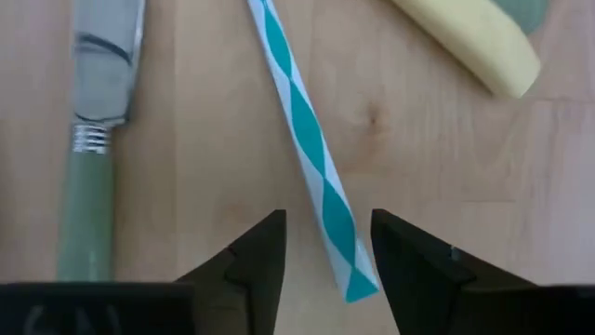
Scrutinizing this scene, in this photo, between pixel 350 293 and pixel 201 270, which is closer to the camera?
pixel 201 270

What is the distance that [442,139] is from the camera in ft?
0.384

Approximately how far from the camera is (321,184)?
0.105 metres

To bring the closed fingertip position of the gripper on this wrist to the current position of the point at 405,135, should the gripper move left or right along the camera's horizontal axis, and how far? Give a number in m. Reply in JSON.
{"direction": "right", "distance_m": 0.030}

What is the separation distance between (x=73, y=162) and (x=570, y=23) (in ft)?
0.619

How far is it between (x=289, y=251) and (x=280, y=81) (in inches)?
2.47

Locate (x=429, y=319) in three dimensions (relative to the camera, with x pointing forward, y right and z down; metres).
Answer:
(0.068, 0.030, 0.034)

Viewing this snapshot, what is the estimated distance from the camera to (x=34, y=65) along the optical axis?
93 mm

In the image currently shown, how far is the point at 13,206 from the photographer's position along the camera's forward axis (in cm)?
9.8

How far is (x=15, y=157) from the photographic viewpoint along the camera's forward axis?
3.78 inches

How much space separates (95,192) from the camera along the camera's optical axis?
98 mm

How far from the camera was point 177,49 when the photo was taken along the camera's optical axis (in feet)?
0.322

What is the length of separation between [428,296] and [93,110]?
0.365ft

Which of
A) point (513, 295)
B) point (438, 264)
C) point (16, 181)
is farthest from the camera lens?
point (16, 181)

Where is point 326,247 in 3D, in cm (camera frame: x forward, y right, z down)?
(10.8, 1.0, 2.8)

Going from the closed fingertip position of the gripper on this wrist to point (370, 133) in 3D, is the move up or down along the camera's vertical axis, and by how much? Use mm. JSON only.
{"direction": "up", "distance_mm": 32}

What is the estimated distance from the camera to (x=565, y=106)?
0.123 metres

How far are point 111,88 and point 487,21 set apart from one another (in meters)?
0.130

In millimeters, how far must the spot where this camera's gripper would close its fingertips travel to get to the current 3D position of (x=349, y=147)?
28

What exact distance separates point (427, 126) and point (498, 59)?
0.107 ft

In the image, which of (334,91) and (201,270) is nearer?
(201,270)

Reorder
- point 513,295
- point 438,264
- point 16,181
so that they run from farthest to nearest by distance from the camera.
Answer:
point 16,181
point 438,264
point 513,295

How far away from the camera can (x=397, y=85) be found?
111mm

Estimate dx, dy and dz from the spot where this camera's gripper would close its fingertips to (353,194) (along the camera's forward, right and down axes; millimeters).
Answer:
(6, 11, -9)

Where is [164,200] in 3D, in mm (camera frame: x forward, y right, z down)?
(105, -47, 11)

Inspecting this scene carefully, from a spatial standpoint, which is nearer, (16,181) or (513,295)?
(513,295)
